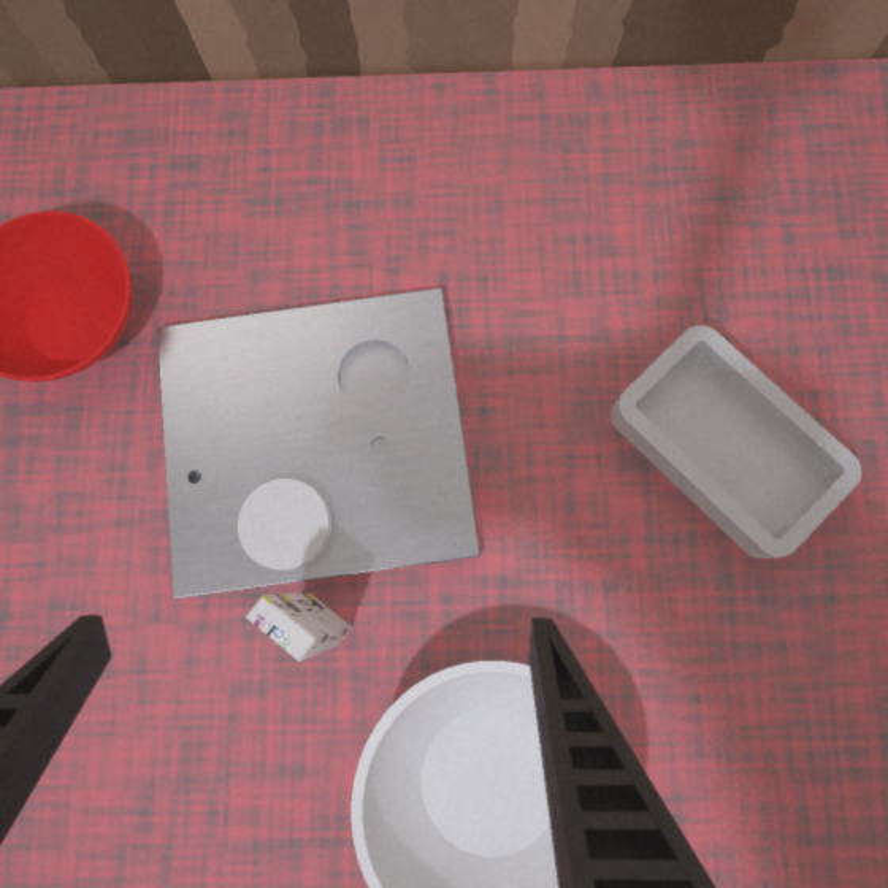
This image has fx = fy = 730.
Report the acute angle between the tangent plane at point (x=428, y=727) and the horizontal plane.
~54 deg
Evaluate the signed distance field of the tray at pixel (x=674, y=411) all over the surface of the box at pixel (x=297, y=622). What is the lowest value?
~0.172 metres
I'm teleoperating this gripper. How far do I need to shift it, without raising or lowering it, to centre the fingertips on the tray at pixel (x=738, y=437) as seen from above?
~0.188 metres
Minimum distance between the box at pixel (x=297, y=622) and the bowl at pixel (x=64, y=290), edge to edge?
~0.155 metres
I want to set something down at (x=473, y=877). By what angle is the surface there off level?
~55 deg
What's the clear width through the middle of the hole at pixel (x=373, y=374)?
~0.038 metres
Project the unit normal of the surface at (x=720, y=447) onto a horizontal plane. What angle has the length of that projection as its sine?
~0 deg
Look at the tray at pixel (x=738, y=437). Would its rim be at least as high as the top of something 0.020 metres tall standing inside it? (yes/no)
No
